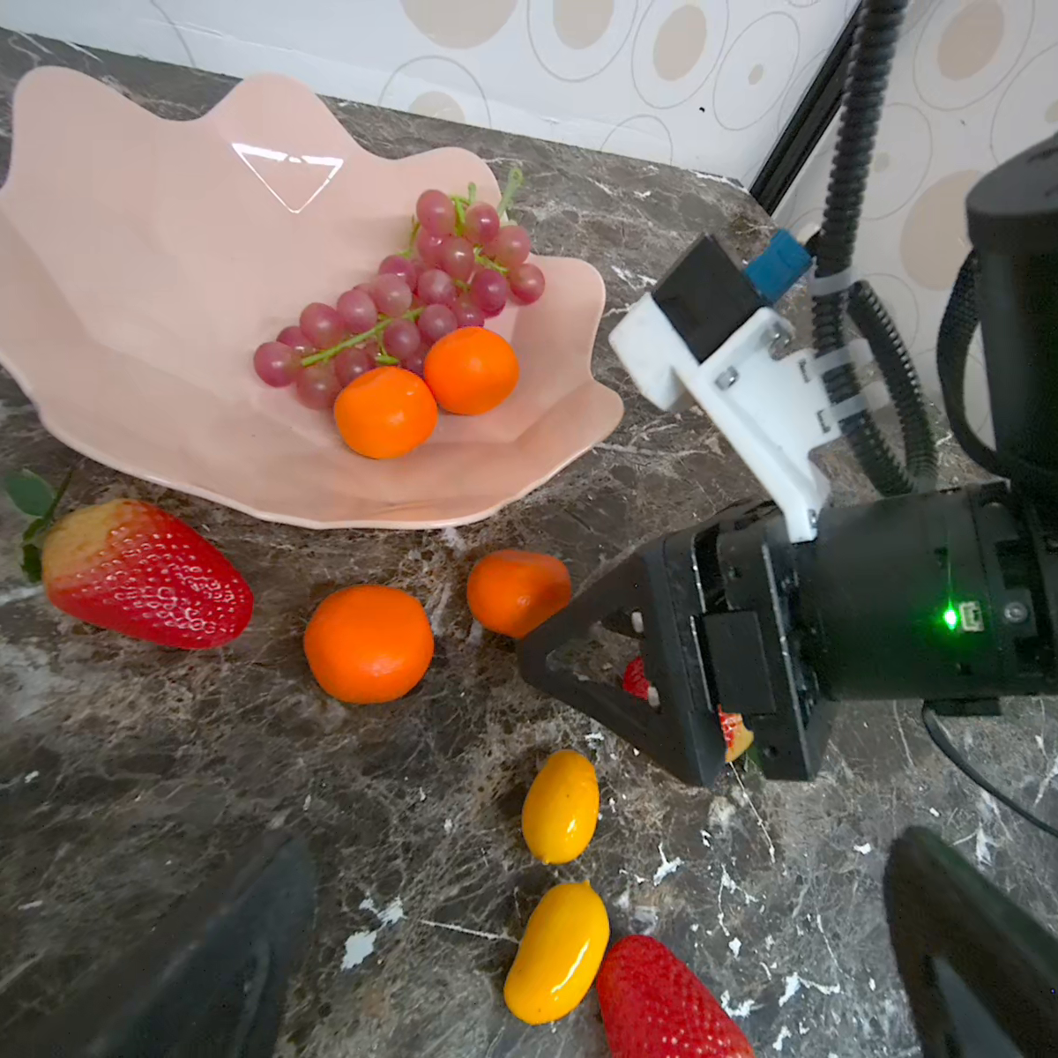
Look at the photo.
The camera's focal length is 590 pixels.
Operator: If a divider were set up midway between the large strawberry at (128, 570) and the tangerine at (368, 644), which compartment would the tangerine at (368, 644) end up in, from the camera's view: right or left?
Options: right | left
Robot: right
Operator: Going sideways from the right border of the picture to the tangerine at (368, 644), would the path cross the large strawberry at (128, 570)'s horizontal position?
Options: no | yes
Robot: no
